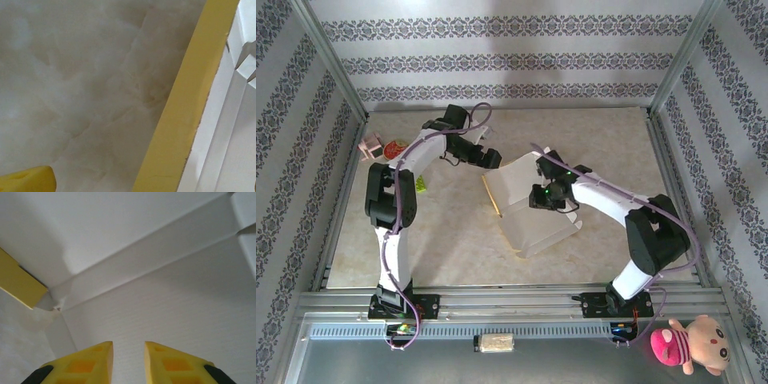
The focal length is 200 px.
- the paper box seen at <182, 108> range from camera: 0.129 m
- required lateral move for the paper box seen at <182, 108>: right
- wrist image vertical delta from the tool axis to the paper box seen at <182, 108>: up: 0.013 m
